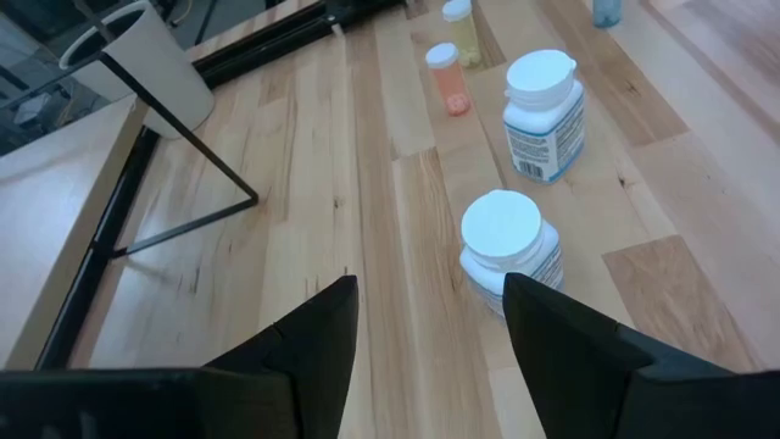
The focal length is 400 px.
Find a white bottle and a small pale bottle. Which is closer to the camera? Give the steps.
White bottle: pixel (545, 107), depth: about 24.8 cm
Small pale bottle: pixel (443, 54), depth: about 33.3 cm
Comparison: 24.8 < 33.3
Answer: white bottle
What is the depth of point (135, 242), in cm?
46.2
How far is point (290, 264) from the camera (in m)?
0.351
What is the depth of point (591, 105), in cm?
32.4
